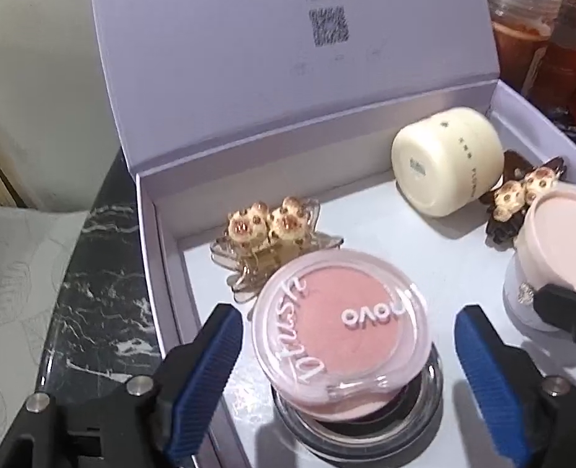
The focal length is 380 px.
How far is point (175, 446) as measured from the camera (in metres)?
0.071

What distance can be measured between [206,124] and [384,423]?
148mm

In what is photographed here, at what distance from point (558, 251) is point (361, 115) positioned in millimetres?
118

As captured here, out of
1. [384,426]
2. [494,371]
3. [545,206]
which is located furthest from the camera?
[545,206]

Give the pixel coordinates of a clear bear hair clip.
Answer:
(270, 231)

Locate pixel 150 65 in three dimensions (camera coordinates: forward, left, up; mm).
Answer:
(156, 66, 76)

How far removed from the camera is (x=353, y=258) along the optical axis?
0.125m

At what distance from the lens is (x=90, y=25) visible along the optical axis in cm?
37.9

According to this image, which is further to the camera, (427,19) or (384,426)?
(427,19)

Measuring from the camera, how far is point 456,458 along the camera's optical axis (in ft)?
0.440

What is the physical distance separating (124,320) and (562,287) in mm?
209

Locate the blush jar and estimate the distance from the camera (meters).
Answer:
(344, 336), 0.112 meters

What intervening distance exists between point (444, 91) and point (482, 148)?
45 mm

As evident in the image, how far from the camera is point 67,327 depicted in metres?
0.191

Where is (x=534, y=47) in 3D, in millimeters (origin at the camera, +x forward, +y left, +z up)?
(185, -155, 120)

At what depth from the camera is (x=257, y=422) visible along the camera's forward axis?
15.5 centimetres

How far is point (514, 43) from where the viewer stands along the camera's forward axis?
0.187 metres

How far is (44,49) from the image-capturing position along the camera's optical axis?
15.91 inches

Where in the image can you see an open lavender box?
(164, 242)

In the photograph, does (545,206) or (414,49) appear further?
(414,49)
